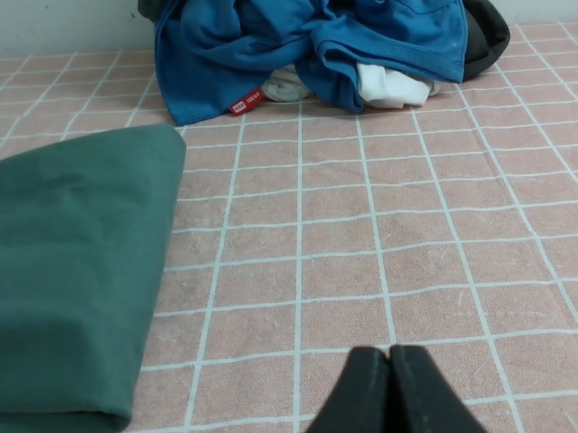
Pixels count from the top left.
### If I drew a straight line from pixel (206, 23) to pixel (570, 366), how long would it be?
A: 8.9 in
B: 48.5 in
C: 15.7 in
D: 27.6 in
C

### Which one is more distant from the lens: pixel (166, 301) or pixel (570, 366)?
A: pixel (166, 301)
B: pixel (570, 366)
A

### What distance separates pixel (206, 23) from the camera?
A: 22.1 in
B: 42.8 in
A

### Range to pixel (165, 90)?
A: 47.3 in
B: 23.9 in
B

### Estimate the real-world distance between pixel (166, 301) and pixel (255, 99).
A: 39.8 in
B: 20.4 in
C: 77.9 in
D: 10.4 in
D

